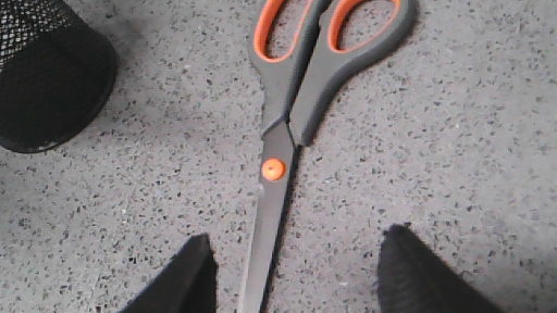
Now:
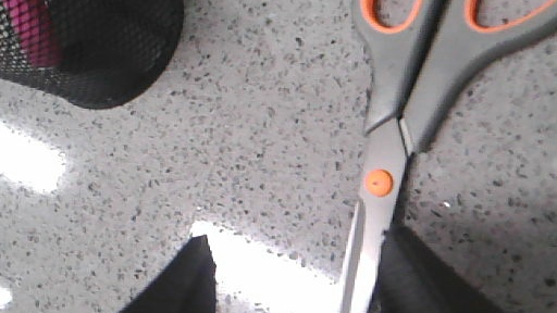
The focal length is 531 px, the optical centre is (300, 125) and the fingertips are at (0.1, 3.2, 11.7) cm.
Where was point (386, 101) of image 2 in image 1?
[277, 108]
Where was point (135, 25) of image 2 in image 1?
[74, 72]
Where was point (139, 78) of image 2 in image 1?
[74, 123]
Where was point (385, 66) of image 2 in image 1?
[274, 84]
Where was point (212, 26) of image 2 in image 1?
[138, 80]
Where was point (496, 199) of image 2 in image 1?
[363, 171]
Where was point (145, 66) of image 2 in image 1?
[80, 113]
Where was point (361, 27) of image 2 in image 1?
[255, 61]
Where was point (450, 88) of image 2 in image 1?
[323, 93]
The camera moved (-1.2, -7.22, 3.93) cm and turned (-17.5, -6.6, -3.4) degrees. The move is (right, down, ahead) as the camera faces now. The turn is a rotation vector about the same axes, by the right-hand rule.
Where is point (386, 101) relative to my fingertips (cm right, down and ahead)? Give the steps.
Same point in image 1: (277, 108)
Lens distortion: small
With the camera's turn undone = (277, 108) rotated by (17.5, 6.6, 3.4) degrees = (345, -61)
Disparity in y = -61 - 101 = -162 px
Pixels from centre = -61 - 125 = -186 px
Depth = (focal length * move down - pixels from centre * move ahead) / disparity = (531 * (-7.22) - (-186) * 3.93) / (-162) = (-3833.82 - (-730.98)) / (-162) = -3102.84 / (-162) = 19.2 cm
Right of the camera = (x - centre x) * depth / focal length = (386 - 300) * 19.2 / 531 = 3.1 cm
Down from the camera = (y - centre y) * depth / focal length = (101 - 125) * 19.2 / 531 = -0.9 cm
From the fingertips = (right, down, depth) - fingertips = (3.1, -0.9, 19.2) - (0.1, 3.2, 11.7) = (3.0, -4.1, 7.5) cm
Between the fingers? no
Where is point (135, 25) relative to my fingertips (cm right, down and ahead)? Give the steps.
Same point in image 1: (74, 72)
Lens distortion: small
With the camera's turn undone = (74, 72) rotated by (17.5, 6.6, 3.4) degrees = (137, -109)
Disparity in y = -109 - 25 = -134 px
Pixels from centre = -109 - 125 = -234 px
Depth = (focal length * move down - pixels from centre * move ahead) / disparity = (531 * (-7.22) - (-234) * 3.93) / (-134) = (-3833.82 - (-919.62)) / (-134) = -2914.2 / (-134) = 21.7 cm
Right of the camera = (x - centre x) * depth / focal length = (135 - 300) * 21.7 / 531 = -6.7 cm
Down from the camera = (y - centre y) * depth / focal length = (25 - 125) * 21.7 / 531 = -4.1 cm
From the fingertips = (right, down, depth) - fingertips = (-6.7, -4.1, 21.7) - (0.1, 3.2, 11.7) = (-6.8, -7.3, 10.0) cm
Between the fingers? no
